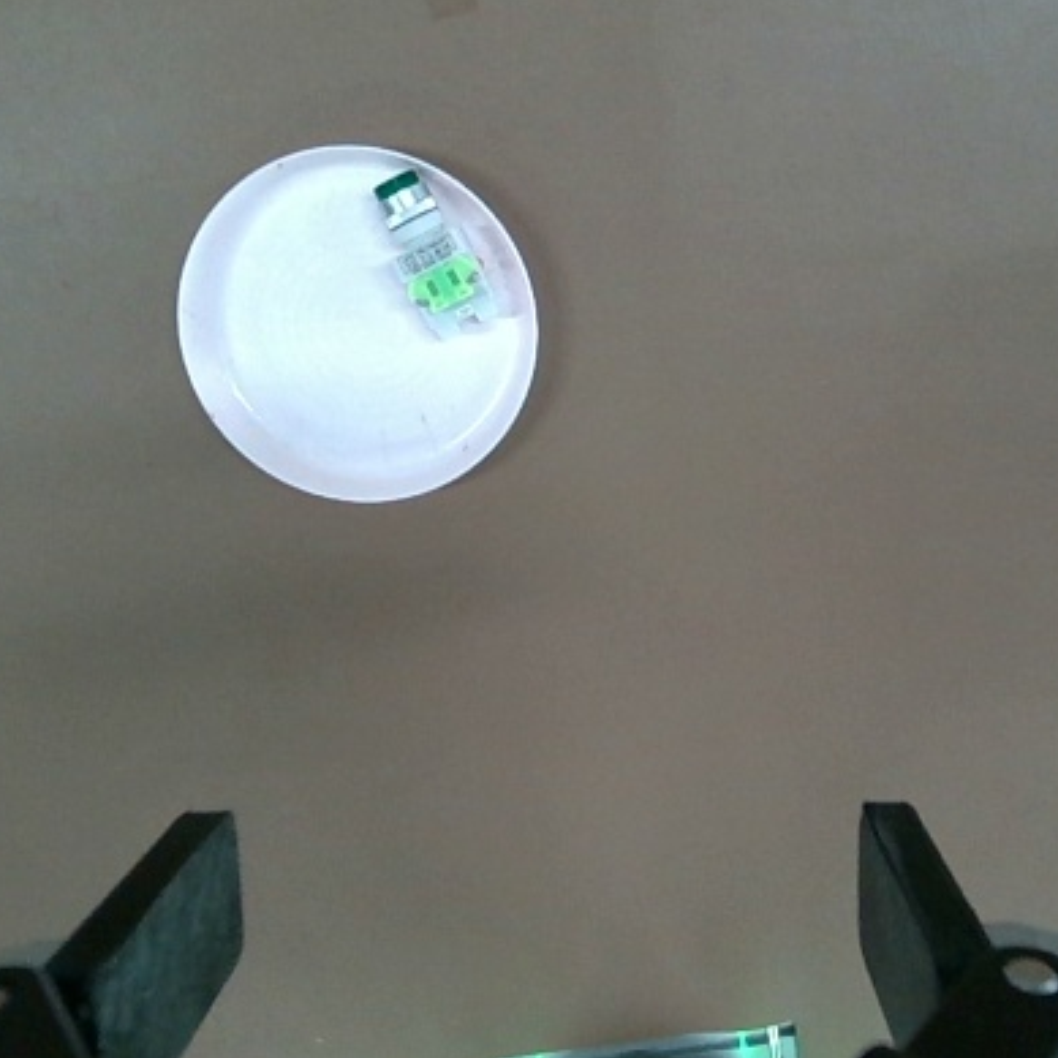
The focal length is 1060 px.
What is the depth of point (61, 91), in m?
0.528
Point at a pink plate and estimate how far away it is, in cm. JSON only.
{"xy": [314, 352], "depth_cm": 55.9}
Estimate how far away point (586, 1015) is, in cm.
66.6
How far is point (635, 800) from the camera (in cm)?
62.8
